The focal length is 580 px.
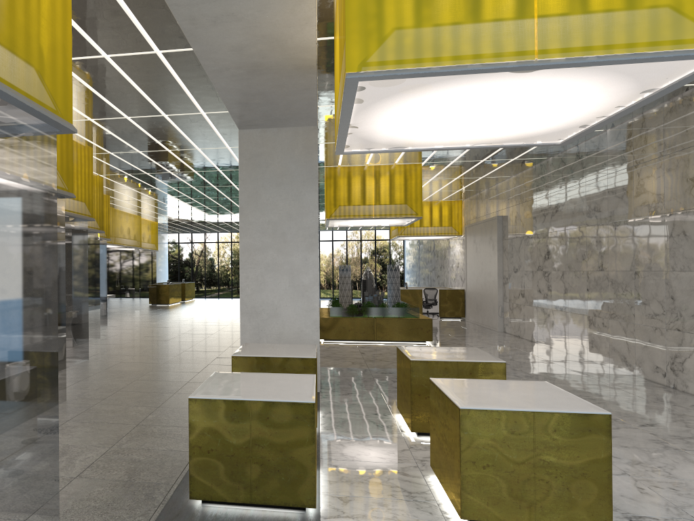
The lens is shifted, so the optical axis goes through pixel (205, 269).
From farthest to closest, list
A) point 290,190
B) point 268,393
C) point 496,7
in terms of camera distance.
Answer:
1. point 290,190
2. point 268,393
3. point 496,7

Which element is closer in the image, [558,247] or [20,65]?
[20,65]

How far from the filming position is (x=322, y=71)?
33.0 feet

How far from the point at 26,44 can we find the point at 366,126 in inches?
155

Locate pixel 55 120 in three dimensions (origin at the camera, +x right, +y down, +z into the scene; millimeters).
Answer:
(-1411, -1393, 5415)

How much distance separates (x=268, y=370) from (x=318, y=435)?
1.20 meters

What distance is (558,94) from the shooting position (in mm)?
5644

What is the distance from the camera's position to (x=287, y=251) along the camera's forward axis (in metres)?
11.8

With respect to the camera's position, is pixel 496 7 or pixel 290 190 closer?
pixel 496 7

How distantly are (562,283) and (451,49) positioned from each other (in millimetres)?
15051

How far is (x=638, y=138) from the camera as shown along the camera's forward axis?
42.8 ft

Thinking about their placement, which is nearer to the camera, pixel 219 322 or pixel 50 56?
pixel 50 56

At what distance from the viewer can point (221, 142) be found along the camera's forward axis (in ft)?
51.1

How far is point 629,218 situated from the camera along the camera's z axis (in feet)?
44.0

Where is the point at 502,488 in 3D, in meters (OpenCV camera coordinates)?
(2.74, 2.03, 5.37)

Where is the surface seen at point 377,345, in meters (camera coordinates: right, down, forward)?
(5.56, 2.48, 18.79)

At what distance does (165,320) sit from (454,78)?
24.4 m

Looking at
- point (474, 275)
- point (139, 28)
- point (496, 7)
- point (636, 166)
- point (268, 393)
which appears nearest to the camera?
point (496, 7)

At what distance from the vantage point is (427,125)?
6842 millimetres

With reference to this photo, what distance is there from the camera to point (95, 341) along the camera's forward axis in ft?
66.4

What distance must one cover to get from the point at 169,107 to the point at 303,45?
16.9ft

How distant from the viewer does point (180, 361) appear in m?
15.6

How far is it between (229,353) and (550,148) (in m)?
10.9
